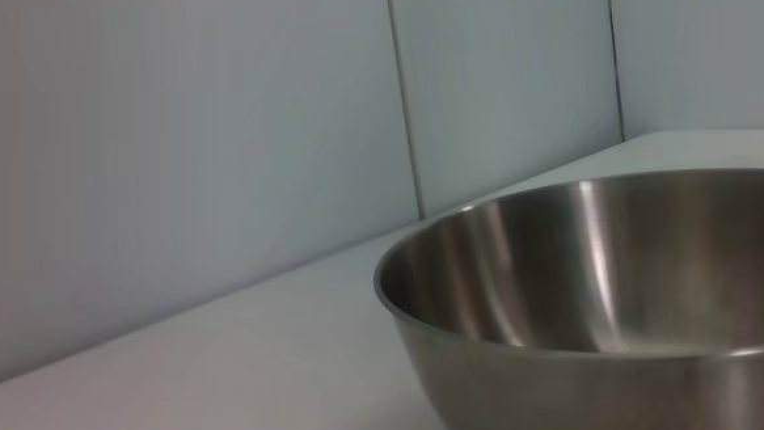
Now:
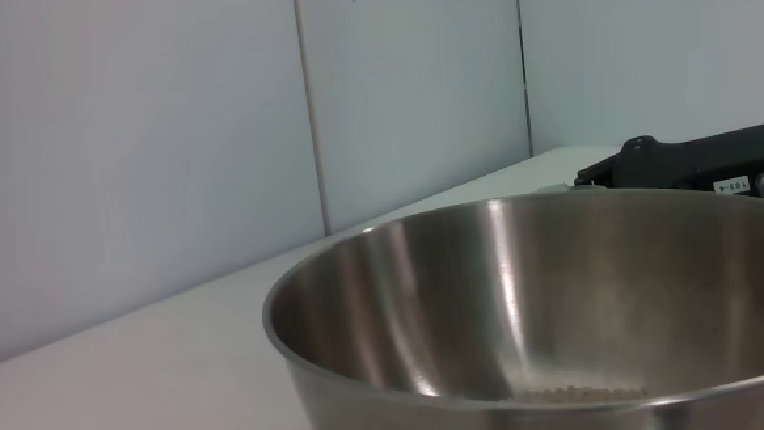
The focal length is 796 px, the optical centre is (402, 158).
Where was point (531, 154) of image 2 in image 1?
[623, 138]
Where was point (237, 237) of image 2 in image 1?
[339, 220]
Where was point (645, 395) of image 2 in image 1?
[734, 365]
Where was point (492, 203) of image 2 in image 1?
[583, 184]
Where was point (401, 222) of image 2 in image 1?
[497, 201]
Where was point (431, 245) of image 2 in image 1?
[525, 223]
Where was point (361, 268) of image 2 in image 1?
[460, 243]
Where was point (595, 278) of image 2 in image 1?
[685, 255]
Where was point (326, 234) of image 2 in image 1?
[421, 217]
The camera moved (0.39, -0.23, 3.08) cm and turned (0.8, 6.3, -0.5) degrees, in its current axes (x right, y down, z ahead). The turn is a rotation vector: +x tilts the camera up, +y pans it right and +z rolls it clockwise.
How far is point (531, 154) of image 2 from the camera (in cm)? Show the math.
In image 1: (623, 138)
Lens distortion: small
Corrected for the turn = (623, 138) rotated by (-0.8, -6.3, 0.5) degrees = (531, 151)
Disparity in y = 151 - 154 = -3 px, too small to triangulate
Estimated depth: about 103.1 cm
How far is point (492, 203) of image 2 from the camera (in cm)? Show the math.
In image 1: (583, 184)
Lens distortion: small
Corrected for the turn = (583, 184) rotated by (-0.8, -6.3, 0.5) degrees = (493, 196)
Disparity in y = 196 - 203 = -7 px, too small to triangulate
Estimated depth: about 40.4 cm
